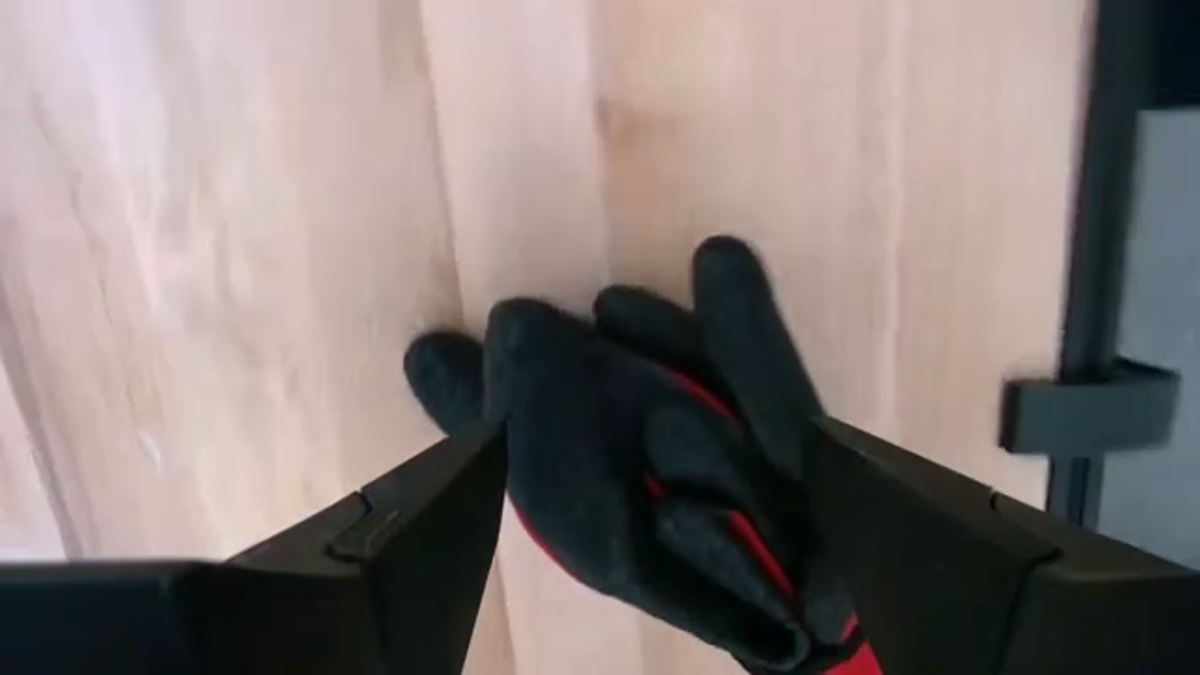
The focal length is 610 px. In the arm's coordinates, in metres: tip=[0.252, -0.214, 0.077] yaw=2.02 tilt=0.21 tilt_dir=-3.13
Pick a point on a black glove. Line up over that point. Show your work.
Black glove: at (655, 450)
Where the gripper would land: (628, 388)
Error right in the image ≈ 0.006 m
Error up in the image ≈ -0.015 m
Image right, in the arm's axes = (cos(yaw), sin(yaw)) = (cos(2.02), sin(2.02)) = (-0.434, 0.901)
Image up, in the arm's axes = (-sin(yaw), cos(yaw)) = (-0.901, -0.434)
Move = error right · image right + error up · image up = 0.006 · (-0.434, 0.901) + (-0.015) · (-0.901, -0.434) = (0.011, 0.012) m
New position = tip + move = (0.252, -0.214) + (0.011, 0.012) = (0.263, -0.202) m
Length of the move = √(0.011² + 0.012²) = 0.016 m
Lined up before moving (within 0.02 m)? 0.016 < 0.02, so yes
